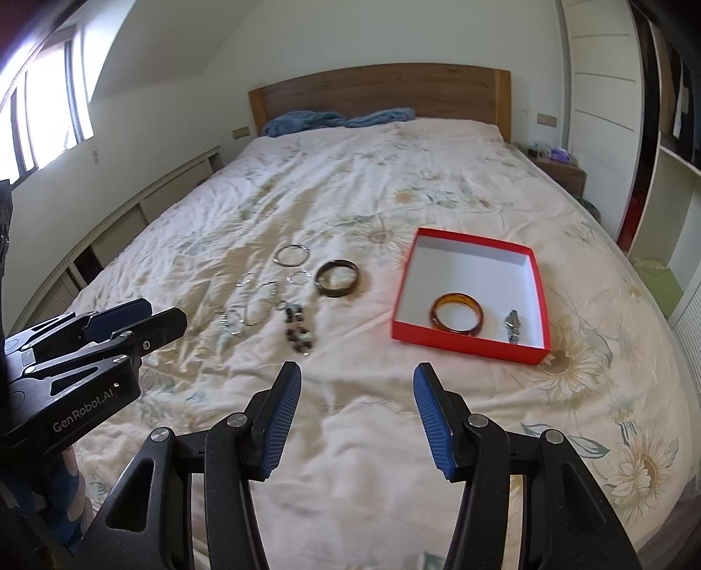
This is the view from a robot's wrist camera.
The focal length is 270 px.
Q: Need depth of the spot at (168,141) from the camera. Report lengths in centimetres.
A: The estimated depth of the spot at (168,141) from the camera is 131.4 cm.
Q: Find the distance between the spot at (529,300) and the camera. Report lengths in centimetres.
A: The spot at (529,300) appears at a camera distance of 35.2 cm.
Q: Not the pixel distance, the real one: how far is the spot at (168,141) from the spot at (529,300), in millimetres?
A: A straight line from the spot at (168,141) to the spot at (529,300) would be 2168 mm long.
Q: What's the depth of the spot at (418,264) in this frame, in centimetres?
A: The spot at (418,264) has a depth from the camera of 43.1 cm.
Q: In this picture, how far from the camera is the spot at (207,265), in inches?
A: The camera is separated from the spot at (207,265) by 19.9 in.
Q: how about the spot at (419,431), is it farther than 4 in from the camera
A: Yes
